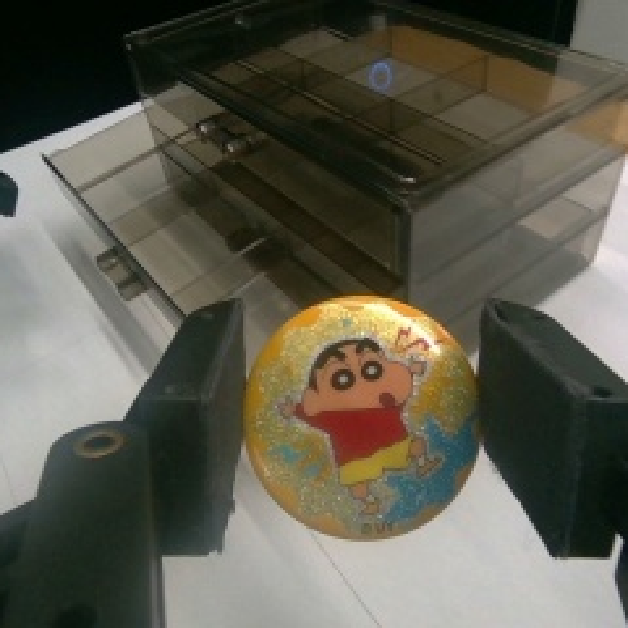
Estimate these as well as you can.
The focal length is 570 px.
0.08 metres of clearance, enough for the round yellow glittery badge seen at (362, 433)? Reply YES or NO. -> YES
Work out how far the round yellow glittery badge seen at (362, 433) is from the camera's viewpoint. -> That's 87 millimetres.
